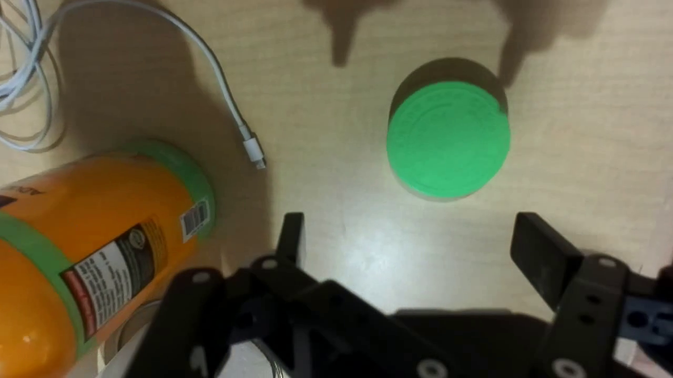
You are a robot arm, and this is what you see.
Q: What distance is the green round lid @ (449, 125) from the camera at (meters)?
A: Approximately 0.222 m
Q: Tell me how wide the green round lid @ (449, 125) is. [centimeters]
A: Approximately 6.9 cm
